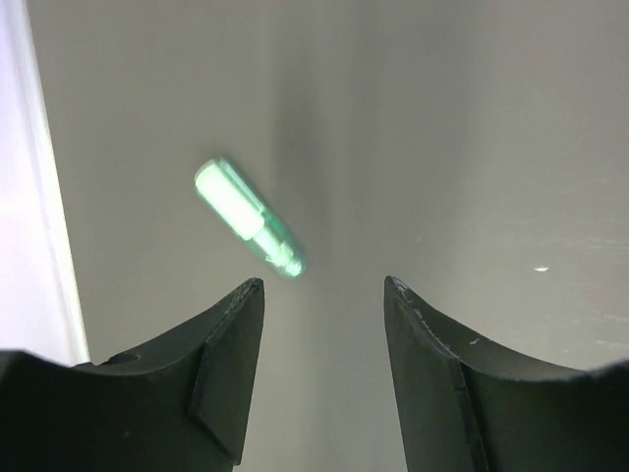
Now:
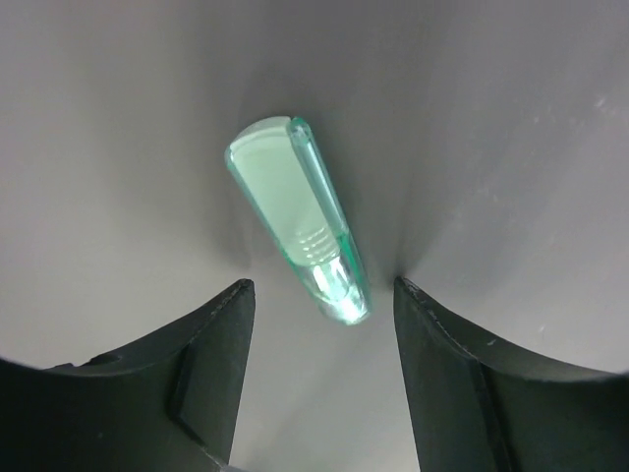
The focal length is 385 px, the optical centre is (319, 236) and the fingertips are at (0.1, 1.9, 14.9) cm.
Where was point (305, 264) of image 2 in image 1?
[250, 236]
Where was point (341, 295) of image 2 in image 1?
[277, 253]
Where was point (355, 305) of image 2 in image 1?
[293, 261]
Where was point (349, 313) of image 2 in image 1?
[290, 267]
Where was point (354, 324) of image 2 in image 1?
[299, 276]
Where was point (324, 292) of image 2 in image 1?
[269, 254]
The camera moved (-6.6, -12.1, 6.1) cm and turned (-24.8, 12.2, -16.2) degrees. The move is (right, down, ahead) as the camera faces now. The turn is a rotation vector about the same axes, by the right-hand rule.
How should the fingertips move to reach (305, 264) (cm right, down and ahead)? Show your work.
In image 1: (250, 236)
Lens distortion: small
With the camera's turn undone = (250, 236) rotated by (24.8, -12.2, 16.2) degrees = (177, 16)
Parallax in y = 16 - 264 = -248 px
Pixels from centre = 16 - 236 = -220 px
Depth = (focal length · move down - pixels from centre · move ahead) / parallax = (385 · (-12.1) - (-220) · 6.1) / (-248) = (-4658.5 - (-1342)) / (-248) = -3316.5 / (-248) = 13.4 cm
Right of the camera = (x - centre x) · depth / focal length = (305 - 319) · 13.4 / 385 = -0.5 cm
Down from the camera = (y - centre y) · depth / focal length = (264 - 236) · 13.4 / 385 = 1.0 cm
From the fingertips = (right, down, depth) - fingertips = (-0.5, 1.0, 13.4) - (0.1, 1.9, 14.9) = (-0.6, -0.9, -1.5) cm
Would closing now pinch that exact spot? maybe
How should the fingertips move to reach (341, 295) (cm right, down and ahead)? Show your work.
In image 1: (277, 253)
Lens distortion: small
With the camera's turn undone = (277, 253) rotated by (24.8, -12.2, 16.2) degrees = (205, 49)
Parallax in y = 49 - 295 = -246 px
Pixels from centre = 49 - 236 = -187 px
Depth = (focal length · move down - pixels from centre · move ahead) / parallax = (385 · (-12.1) - (-187) · 6.1) / (-246) = (-4658.5 - (-1140.7)) / (-246) = -3517.8 / (-246) = 14.3 cm
Right of the camera = (x - centre x) · depth / focal length = (341 - 319) · 14.3 / 385 = 0.8 cm
Down from the camera = (y - centre y) · depth / focal length = (295 - 236) · 14.3 / 385 = 2.2 cm
From the fingertips = (right, down, depth) - fingertips = (0.8, 2.2, 14.3) - (0.1, 1.9, 14.9) = (0.7, 0.3, -0.6) cm
Would closing now pinch that exact spot? yes
